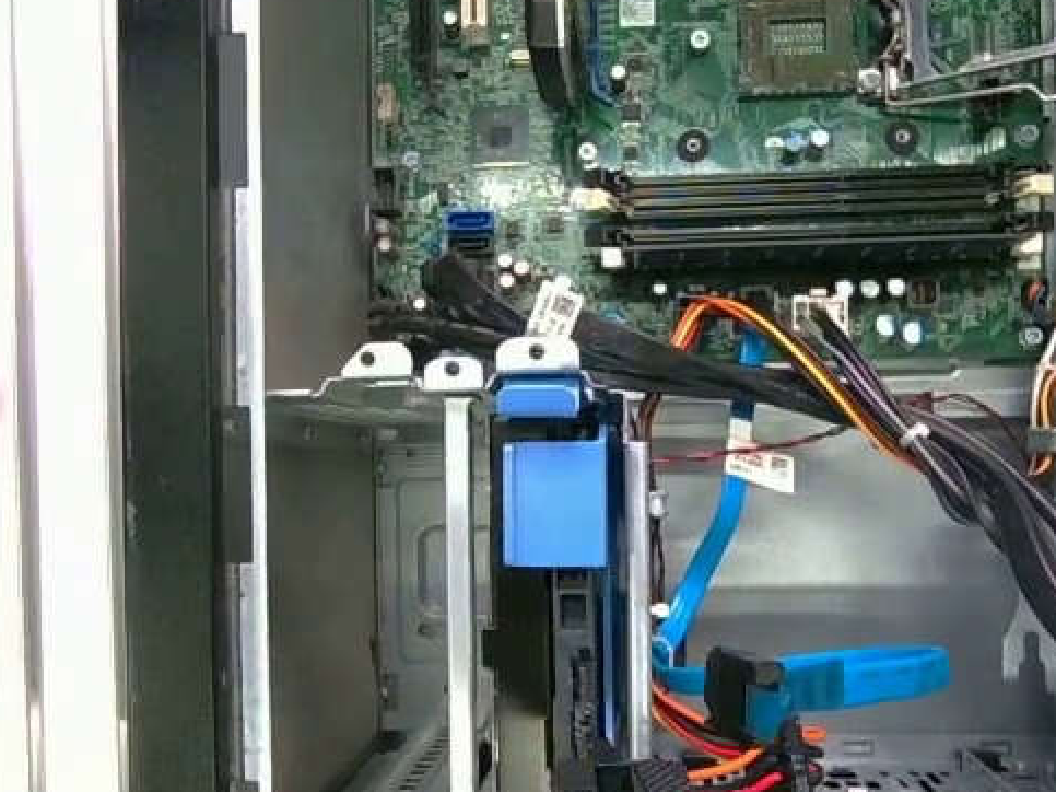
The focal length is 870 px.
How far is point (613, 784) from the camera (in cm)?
15.7
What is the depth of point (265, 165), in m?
0.220
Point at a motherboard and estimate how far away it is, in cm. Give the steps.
Position in the image: (654, 119)
Endpoints: (374, 147), (1043, 147)
Size in the image = 1043 - 374 = 669 px
Real size ≈ 24.3 cm
Depth = focal length * real size / size in the image = 870 * 24.3 / 669 = 31.6 cm
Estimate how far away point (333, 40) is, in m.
0.282
